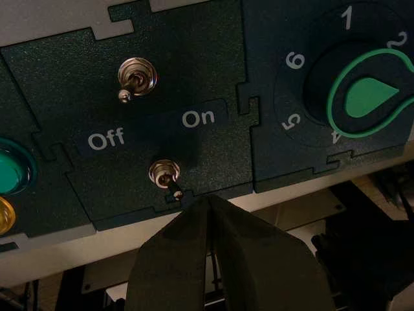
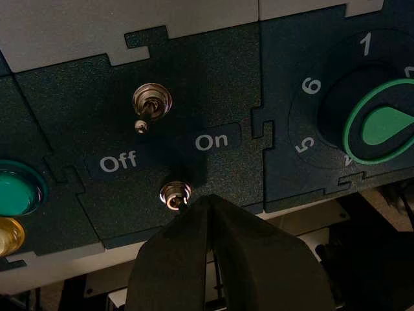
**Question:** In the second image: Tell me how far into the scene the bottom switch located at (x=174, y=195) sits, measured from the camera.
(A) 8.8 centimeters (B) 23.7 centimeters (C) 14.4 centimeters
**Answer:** C

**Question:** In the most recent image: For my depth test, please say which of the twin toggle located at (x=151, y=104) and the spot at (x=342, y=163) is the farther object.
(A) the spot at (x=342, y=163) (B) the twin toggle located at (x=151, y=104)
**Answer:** A

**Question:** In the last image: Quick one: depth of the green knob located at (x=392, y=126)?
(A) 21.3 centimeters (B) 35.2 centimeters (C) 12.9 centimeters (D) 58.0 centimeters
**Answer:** C

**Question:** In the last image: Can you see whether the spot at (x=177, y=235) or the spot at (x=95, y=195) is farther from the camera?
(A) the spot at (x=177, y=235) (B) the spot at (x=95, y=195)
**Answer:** B

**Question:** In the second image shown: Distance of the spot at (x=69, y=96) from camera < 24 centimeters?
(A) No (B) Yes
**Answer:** B

